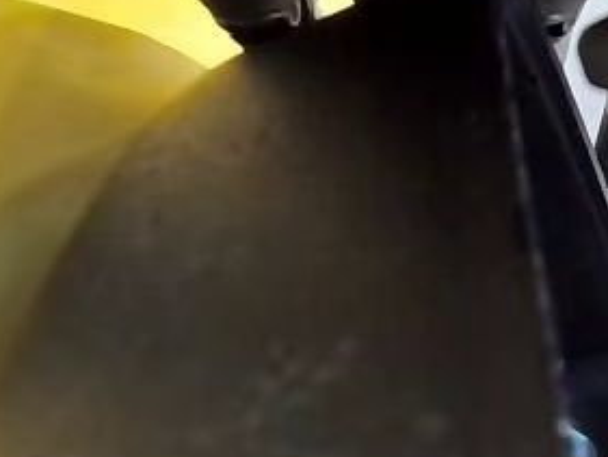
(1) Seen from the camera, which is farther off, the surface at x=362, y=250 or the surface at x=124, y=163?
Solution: the surface at x=124, y=163
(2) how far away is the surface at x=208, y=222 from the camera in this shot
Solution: 82 mm
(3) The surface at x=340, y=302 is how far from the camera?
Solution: 63 mm
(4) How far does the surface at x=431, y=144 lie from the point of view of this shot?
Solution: 68 mm
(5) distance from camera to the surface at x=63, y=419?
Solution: 76 mm
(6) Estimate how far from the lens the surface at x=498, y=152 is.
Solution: 63 mm
